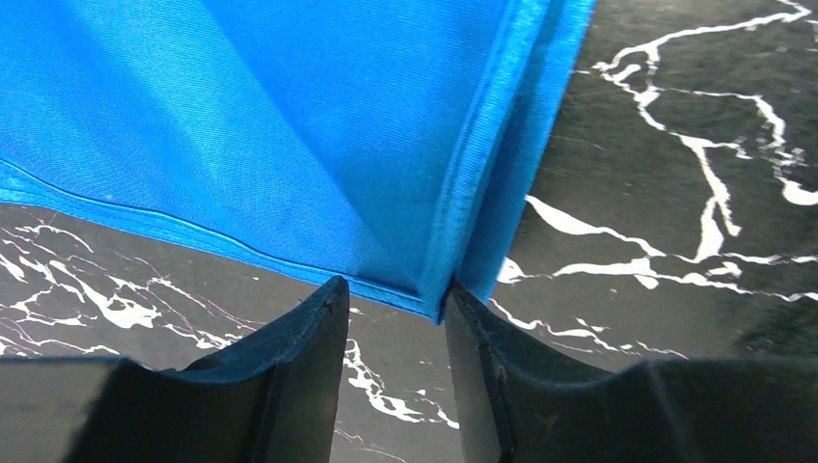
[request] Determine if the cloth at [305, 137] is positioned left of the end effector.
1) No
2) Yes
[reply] 2
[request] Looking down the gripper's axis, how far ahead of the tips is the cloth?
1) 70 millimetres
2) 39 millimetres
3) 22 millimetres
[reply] 3
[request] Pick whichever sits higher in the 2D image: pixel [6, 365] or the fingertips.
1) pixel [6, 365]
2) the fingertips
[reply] 2
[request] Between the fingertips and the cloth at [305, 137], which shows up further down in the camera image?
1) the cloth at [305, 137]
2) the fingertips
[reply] 2
